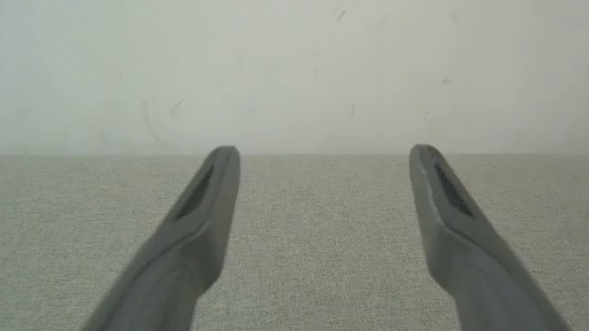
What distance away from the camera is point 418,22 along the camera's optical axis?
53.0cm

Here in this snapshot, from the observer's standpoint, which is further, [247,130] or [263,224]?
[247,130]

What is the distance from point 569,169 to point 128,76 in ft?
1.724

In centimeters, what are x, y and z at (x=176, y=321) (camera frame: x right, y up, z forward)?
(-1.8, -2.3, 7.3)

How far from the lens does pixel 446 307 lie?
279 millimetres

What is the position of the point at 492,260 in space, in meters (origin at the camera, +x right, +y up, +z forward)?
(0.032, -0.016, 0.072)

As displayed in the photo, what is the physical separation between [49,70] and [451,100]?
1.705ft

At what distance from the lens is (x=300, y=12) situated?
0.517 meters

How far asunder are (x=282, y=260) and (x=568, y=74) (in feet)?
1.698

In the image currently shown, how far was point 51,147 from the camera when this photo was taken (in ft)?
1.974

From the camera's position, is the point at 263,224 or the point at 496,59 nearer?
the point at 263,224

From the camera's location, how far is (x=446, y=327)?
0.269 meters

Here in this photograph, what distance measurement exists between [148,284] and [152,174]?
37.2 cm

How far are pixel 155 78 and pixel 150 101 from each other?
33mm

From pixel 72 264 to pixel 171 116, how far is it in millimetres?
300

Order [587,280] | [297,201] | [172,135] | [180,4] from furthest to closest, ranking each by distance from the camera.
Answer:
[172,135] → [180,4] → [297,201] → [587,280]

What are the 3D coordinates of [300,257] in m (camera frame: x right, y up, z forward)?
(0.004, -0.063, 0.319)

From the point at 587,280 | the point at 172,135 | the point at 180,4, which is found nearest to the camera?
the point at 587,280

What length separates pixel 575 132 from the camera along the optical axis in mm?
636

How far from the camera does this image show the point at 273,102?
581 mm

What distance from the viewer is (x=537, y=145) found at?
0.638 m

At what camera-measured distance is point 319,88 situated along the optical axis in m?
0.573
